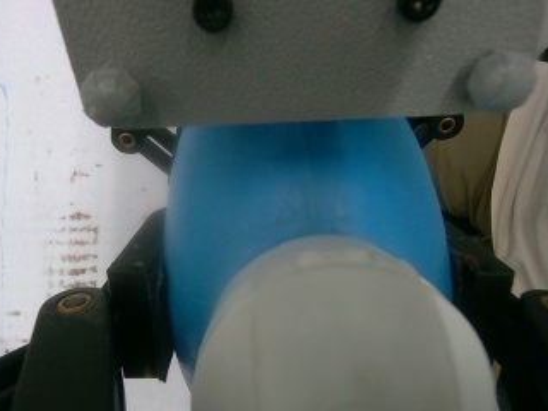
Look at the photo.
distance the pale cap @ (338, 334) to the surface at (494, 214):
45.9 centimetres
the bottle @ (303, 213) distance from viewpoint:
6.9 centimetres
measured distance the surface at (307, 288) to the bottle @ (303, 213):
1.8 centimetres
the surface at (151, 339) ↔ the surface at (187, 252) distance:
1.9 centimetres
